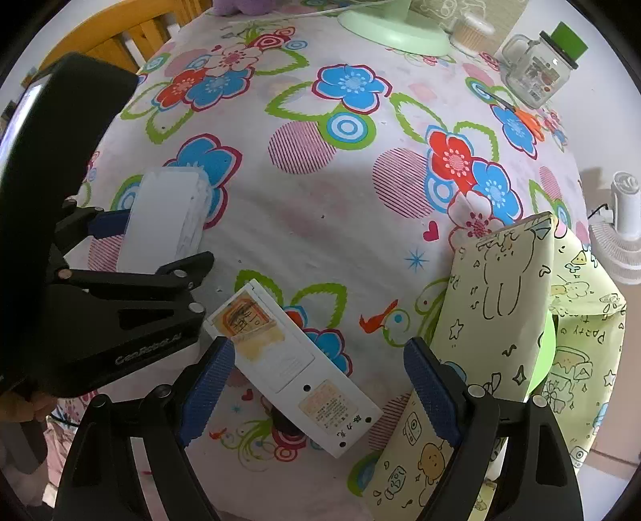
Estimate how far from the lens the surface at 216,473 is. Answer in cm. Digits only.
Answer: 14.2
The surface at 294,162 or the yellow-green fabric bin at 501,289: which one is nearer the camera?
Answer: yellow-green fabric bin at 501,289
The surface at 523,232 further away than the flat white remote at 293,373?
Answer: no
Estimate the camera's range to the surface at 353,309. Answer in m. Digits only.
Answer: 0.164
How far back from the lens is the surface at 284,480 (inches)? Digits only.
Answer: 5.7
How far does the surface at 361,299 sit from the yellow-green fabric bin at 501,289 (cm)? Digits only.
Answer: 9.1
